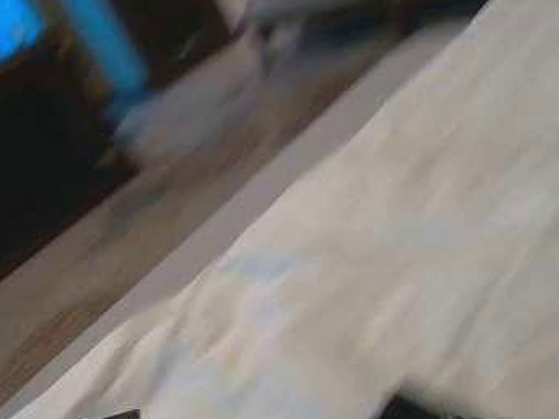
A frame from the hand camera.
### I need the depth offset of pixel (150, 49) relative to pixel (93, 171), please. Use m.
~1.53 m

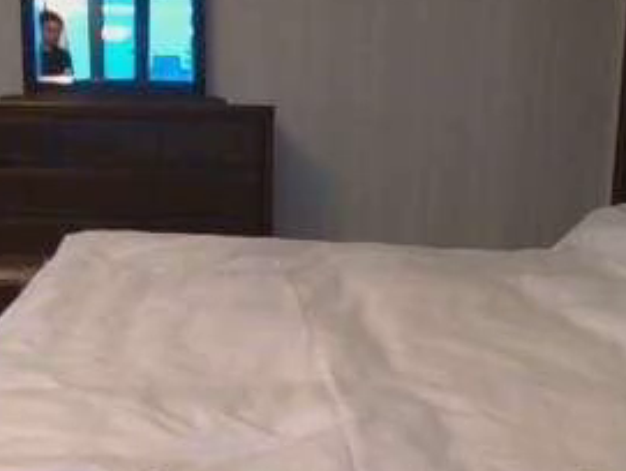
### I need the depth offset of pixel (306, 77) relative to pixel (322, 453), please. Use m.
~3.05 m

